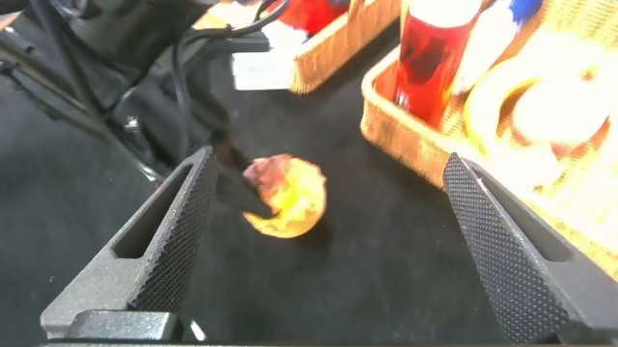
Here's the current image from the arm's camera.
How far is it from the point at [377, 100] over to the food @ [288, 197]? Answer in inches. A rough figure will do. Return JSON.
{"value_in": 5}
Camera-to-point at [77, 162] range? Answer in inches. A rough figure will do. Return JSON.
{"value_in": 16}
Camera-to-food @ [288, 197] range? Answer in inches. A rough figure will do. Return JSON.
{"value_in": 10}
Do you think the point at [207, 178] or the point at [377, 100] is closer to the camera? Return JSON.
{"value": "point at [207, 178]"}
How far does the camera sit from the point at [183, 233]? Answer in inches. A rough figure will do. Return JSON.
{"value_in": 4}
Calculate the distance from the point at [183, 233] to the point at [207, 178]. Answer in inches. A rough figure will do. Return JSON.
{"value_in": 1}
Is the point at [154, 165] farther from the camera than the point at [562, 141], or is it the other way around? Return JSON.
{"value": "point at [562, 141]"}
